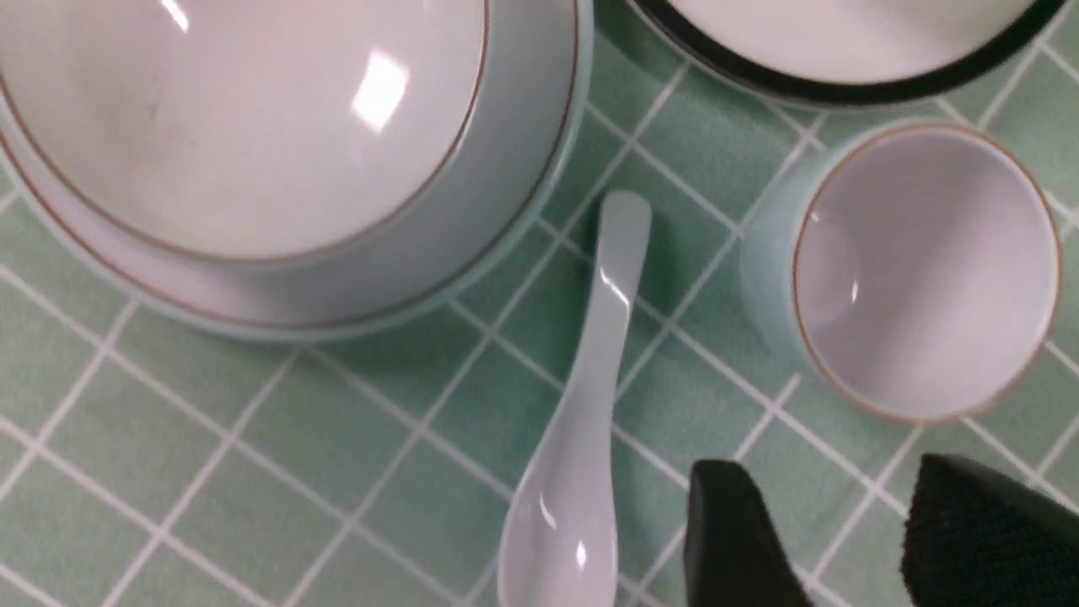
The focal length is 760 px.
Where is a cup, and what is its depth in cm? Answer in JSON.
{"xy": [900, 268], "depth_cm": 24.5}
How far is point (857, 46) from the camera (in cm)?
25.5
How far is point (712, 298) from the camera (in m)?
0.268
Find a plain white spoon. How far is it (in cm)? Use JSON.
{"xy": [560, 532], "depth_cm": 26.5}
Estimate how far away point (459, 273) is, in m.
0.239
